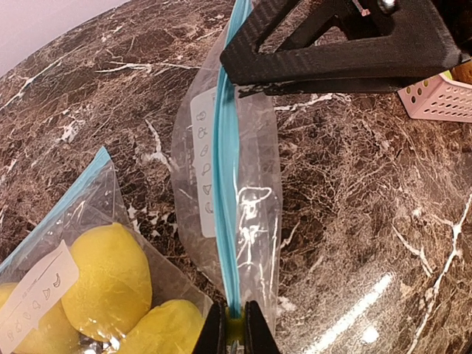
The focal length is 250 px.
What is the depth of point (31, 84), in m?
0.278
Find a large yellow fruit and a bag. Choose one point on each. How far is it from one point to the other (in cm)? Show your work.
Large yellow fruit: pixel (110, 296), depth ≈ 12.9 cm
Bag: pixel (259, 217), depth ≈ 19.9 cm
Offset across the image ≈ 10.3 cm
Depth offset = 19.9 - 12.9 = 7.0 cm
Total distance = √(offset across the image² + depth offset²) = √(10.3² + 7.0²) = 12.5 cm
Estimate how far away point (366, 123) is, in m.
0.249
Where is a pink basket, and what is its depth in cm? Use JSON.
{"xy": [438, 99], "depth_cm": 21.0}
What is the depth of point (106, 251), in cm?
13.8
